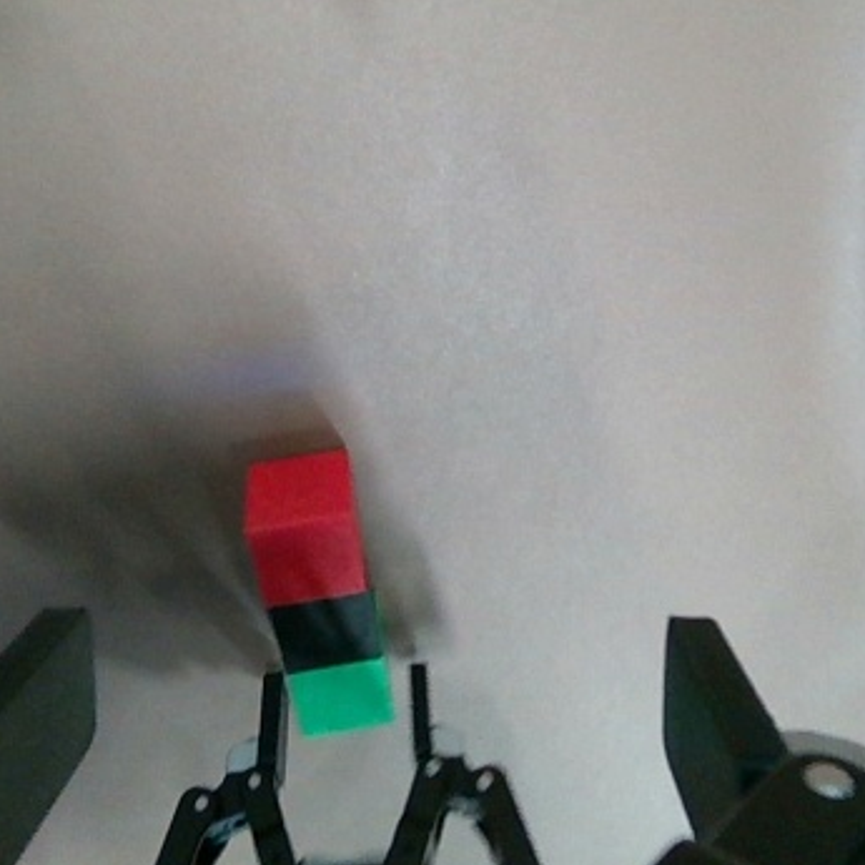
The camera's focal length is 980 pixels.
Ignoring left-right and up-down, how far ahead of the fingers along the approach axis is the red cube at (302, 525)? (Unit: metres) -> 0.125 metres
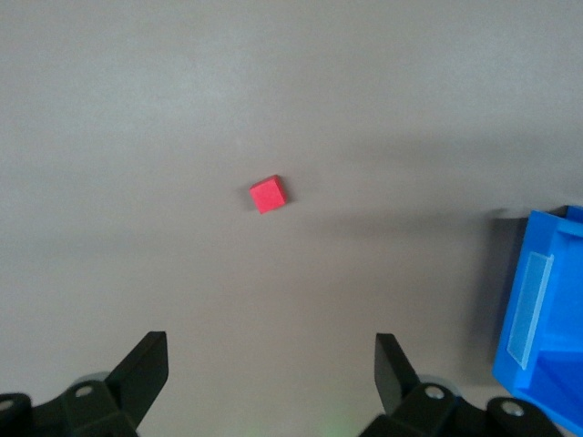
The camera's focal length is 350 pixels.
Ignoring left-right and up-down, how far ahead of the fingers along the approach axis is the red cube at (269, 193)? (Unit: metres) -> 0.277 metres
